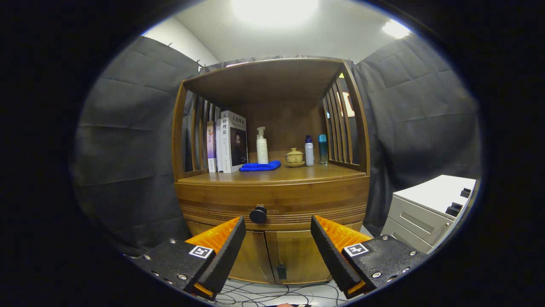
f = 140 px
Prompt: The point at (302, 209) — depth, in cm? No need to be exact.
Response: 30 cm

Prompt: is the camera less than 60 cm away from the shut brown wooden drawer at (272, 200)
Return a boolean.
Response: true

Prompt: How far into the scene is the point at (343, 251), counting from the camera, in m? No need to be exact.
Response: 0.07 m

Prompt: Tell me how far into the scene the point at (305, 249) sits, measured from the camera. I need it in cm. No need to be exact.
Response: 30 cm

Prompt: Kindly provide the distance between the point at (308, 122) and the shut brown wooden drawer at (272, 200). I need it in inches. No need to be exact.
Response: 19 in

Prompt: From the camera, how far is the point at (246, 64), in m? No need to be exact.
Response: 0.31 m

